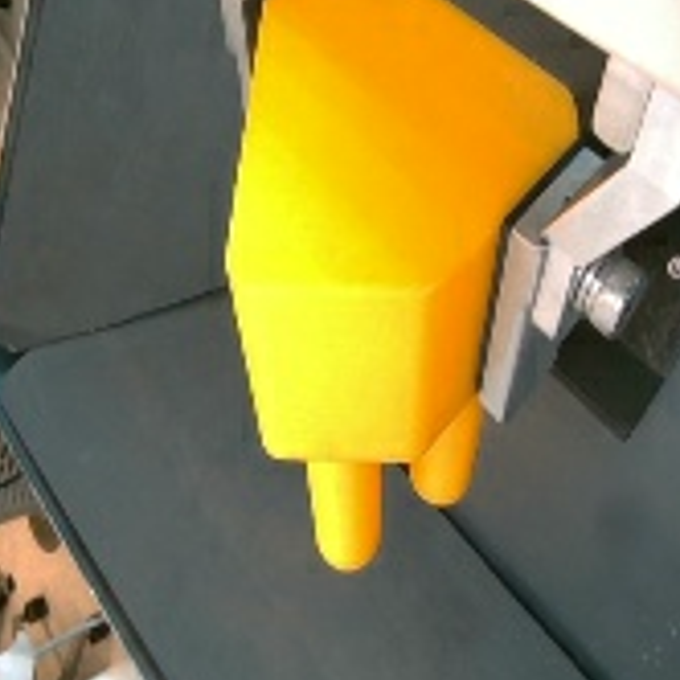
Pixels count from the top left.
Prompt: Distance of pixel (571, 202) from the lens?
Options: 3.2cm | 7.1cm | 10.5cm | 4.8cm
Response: 10.5cm

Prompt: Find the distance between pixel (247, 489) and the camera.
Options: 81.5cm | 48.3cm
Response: 48.3cm

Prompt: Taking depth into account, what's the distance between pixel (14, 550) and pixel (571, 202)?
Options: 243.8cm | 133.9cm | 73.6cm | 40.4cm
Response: 243.8cm

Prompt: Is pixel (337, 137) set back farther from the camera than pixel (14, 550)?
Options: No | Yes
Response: No

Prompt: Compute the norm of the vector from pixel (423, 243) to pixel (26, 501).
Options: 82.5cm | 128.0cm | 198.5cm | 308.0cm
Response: 128.0cm

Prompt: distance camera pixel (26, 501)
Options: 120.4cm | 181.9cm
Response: 120.4cm

